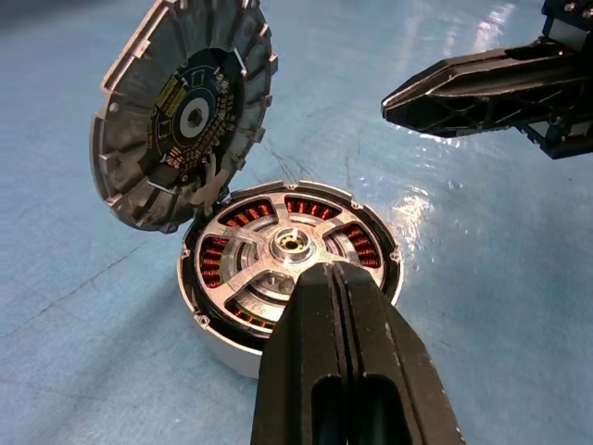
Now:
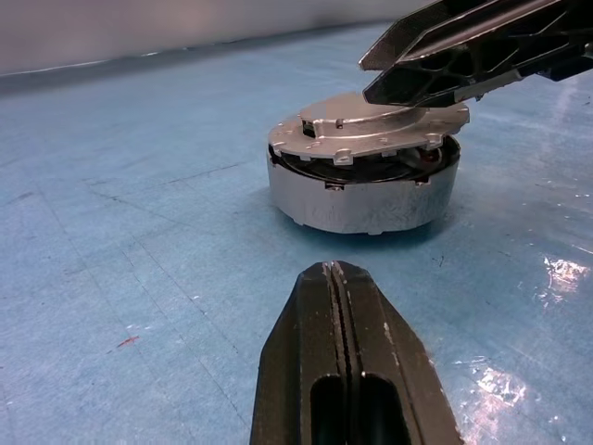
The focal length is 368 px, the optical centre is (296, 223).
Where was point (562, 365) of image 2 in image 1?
out of view
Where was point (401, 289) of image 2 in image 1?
hidden
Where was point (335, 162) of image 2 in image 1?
hidden
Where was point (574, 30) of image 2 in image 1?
moved
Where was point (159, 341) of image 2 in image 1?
out of view
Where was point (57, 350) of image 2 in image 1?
out of view
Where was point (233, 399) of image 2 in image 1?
out of view
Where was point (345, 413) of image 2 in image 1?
on the gripper
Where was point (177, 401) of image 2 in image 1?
out of view
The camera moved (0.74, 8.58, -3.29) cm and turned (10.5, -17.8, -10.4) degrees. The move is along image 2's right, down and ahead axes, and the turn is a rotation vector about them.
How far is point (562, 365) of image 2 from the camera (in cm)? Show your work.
In image 1: out of view, so can't triangulate
Estimated depth ≈ 12.0 cm
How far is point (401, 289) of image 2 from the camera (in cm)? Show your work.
In image 1: hidden, so can't triangulate
Estimated depth ≈ 14.9 cm
